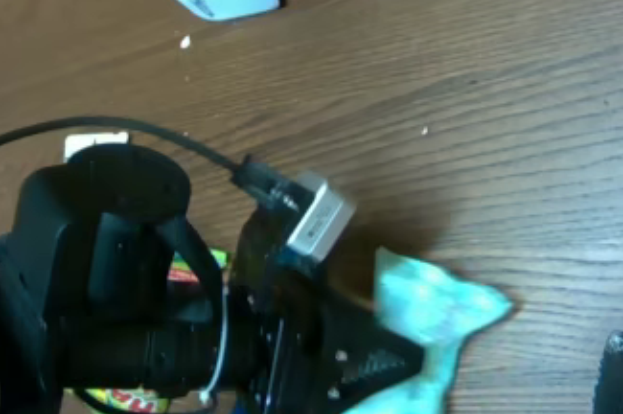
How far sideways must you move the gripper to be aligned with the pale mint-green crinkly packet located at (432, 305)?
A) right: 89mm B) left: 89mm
A
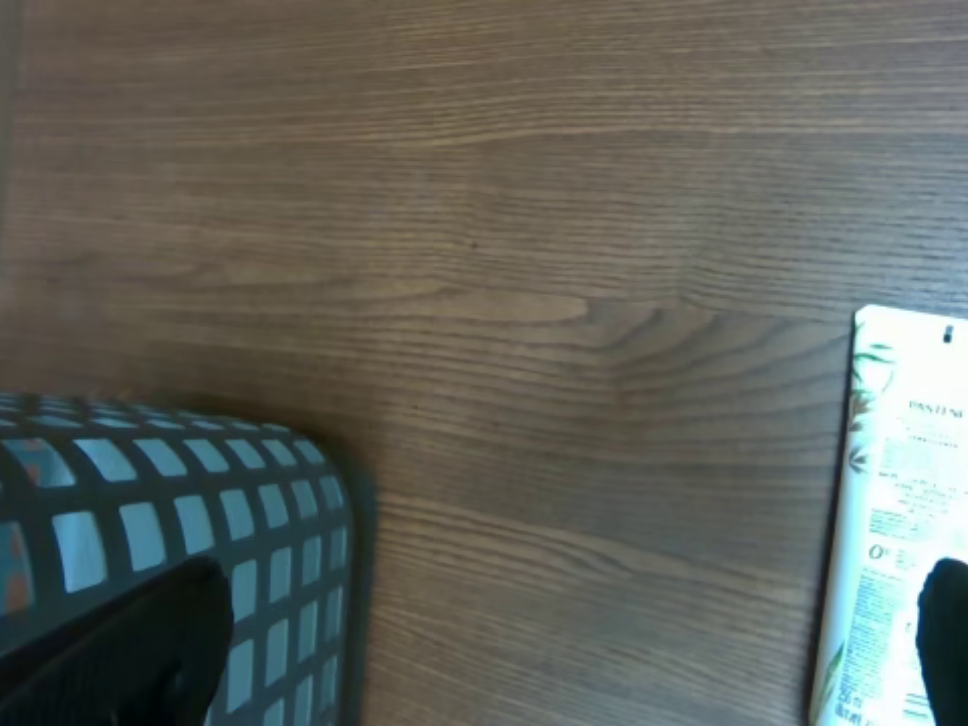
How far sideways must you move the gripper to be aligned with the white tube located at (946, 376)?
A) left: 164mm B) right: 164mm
B
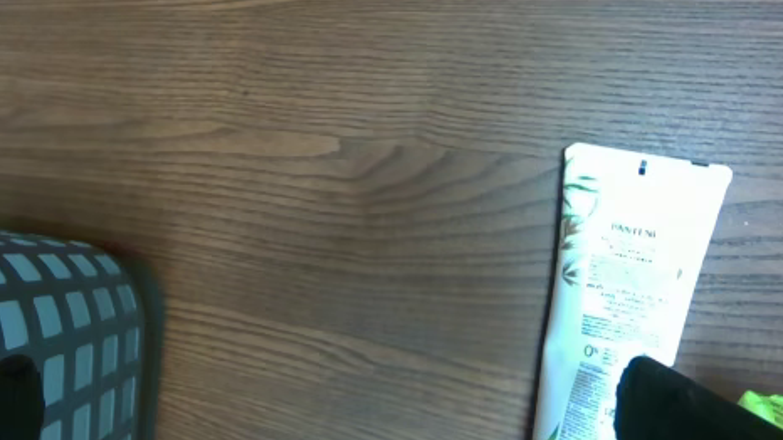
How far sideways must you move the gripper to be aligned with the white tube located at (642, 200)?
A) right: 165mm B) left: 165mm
A
